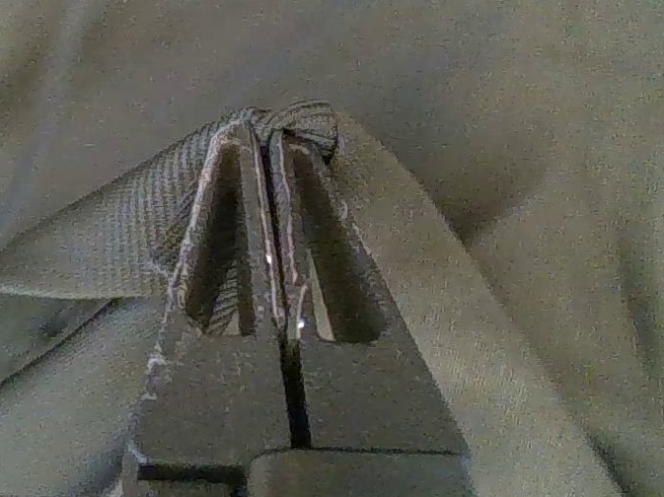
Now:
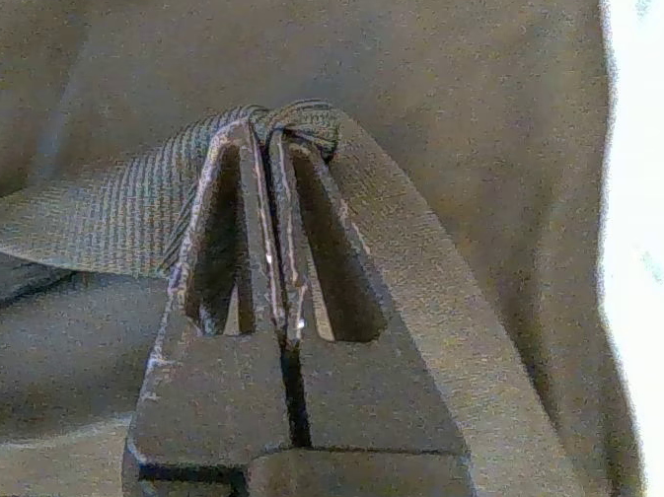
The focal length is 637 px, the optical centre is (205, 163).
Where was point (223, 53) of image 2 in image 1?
out of view
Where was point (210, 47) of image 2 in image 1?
out of view
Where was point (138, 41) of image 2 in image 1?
out of view
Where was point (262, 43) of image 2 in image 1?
out of view
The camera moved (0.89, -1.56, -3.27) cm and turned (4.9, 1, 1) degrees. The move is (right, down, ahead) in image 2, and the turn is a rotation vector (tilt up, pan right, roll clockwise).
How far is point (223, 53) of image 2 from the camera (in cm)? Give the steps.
Same point in image 1: out of view, so can't triangulate
Estimated depth ≈ 20.2 cm
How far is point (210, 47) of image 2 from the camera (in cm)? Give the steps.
Same point in image 1: out of view, so can't triangulate
Estimated depth ≈ 20.2 cm
